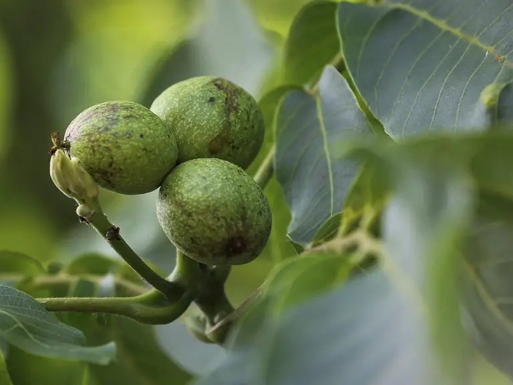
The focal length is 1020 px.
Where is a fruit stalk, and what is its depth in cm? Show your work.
Location: (125, 307)
Endpoints: (36, 299), (187, 308)
Apparent size = sqrt((187 - 36)^2 + (308 - 299)^2) = 151 px
Real size: about 5.7 cm
Distance from the camera = focal length * real size / apparent size = 1020 * 5.7 / 151 = 38.5 cm
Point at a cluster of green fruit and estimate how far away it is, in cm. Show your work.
Location: (184, 164)
Endpoints: (102, 103), (270, 228)
Apparent size = sqrt((270 - 102)^2 + (228 - 103)^2) = 209 px
Real size: about 7.7 cm
Distance from the camera = focal length * real size / apparent size = 1020 * 7.7 / 209 = 37.6 cm
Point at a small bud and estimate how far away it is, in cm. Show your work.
Location: (65, 176)
Endpoints: (54, 154), (79, 200)
Apparent size = sqrt((79 - 54)^2 + (200 - 154)^2) = 52 px
Real size: about 1.8 cm
Distance from the camera = focal length * real size / apparent size = 1020 * 1.8 / 52 = 35.3 cm
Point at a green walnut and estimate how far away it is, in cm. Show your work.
Location: (214, 212)
Endpoints: (166, 178), (263, 246)
Apparent size = sqrt((263 - 166)^2 + (246 - 178)^2) = 118 px
Real size: about 4.3 cm
Distance from the camera = focal length * real size / apparent size = 1020 * 4.3 / 118 = 37.2 cm
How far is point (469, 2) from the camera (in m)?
0.394
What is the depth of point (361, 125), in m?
0.395
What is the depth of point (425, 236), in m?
0.267
